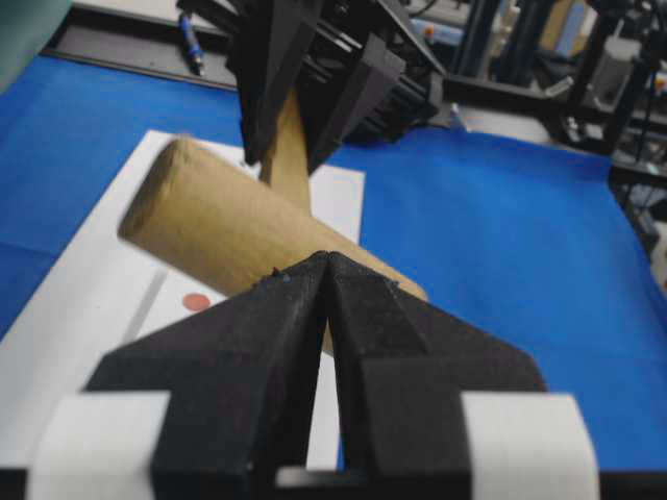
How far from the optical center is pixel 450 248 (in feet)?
1.986

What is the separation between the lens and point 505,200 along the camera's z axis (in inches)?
27.17

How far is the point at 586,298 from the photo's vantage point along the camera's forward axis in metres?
0.581

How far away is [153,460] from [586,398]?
0.478 metres

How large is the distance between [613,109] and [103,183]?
667 mm

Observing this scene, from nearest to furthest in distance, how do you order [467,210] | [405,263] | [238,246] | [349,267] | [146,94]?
[349,267] < [238,246] < [405,263] < [467,210] < [146,94]

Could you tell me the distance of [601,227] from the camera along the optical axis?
2.240 feet

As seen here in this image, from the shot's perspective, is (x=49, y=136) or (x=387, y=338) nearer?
(x=387, y=338)

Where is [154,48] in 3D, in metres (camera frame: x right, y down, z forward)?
(-0.214, -0.253, 0.849)

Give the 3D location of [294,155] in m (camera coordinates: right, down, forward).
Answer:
(-0.012, -0.039, 0.286)

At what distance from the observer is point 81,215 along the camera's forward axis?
54.8 centimetres

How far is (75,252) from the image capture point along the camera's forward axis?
0.507 meters

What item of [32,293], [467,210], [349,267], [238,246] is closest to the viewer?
[349,267]

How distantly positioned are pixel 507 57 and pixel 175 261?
5.733 ft

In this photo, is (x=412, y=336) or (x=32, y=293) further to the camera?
(x=32, y=293)

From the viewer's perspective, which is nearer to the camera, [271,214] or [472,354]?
[472,354]

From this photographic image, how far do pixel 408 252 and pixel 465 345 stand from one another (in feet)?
1.624

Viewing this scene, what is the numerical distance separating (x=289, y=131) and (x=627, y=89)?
26.03 inches

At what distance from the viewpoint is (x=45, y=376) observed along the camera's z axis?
41.1cm

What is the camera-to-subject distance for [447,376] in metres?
0.076

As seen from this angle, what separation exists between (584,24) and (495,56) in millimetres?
1609

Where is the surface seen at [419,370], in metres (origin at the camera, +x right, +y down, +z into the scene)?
(0.011, 0.015, 0.078)

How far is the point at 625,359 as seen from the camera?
526mm
